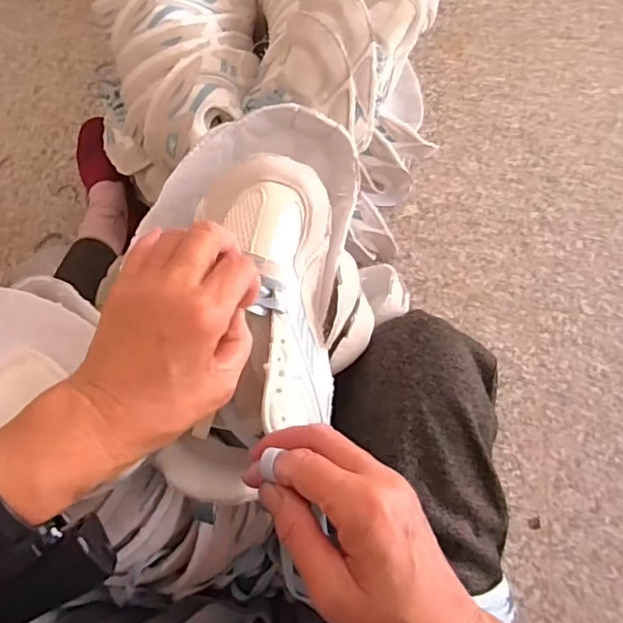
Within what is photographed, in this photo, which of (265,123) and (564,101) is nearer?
(265,123)

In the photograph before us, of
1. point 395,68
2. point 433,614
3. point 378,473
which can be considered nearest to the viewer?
point 433,614

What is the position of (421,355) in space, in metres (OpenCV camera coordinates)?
(0.080, 0.031, 0.422)

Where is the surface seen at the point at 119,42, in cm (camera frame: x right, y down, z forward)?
(-23.6, -33.0, 65.0)

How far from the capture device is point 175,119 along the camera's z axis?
23.19 inches

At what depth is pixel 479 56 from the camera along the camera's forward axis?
3.662 feet

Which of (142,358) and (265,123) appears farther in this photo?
(265,123)

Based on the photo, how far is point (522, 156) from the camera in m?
1.050

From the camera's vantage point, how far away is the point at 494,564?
15.97 inches

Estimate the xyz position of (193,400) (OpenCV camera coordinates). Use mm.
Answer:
(-62, 45, 296)

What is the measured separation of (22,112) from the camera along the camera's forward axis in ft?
3.199

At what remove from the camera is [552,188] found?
1028mm

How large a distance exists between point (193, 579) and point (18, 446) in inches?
8.92

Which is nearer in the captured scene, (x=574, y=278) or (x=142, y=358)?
(x=142, y=358)

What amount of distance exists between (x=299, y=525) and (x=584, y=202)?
0.933m

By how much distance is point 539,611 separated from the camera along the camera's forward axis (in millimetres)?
812

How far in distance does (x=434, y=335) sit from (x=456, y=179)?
25.92 inches

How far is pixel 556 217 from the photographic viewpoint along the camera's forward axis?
100.6 centimetres

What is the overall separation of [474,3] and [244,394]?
114.3 centimetres

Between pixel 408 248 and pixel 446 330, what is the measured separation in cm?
54.1

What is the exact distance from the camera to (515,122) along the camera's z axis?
3.515 feet

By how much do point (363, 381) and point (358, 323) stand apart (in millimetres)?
44

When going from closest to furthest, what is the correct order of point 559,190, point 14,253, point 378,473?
point 378,473 → point 14,253 → point 559,190
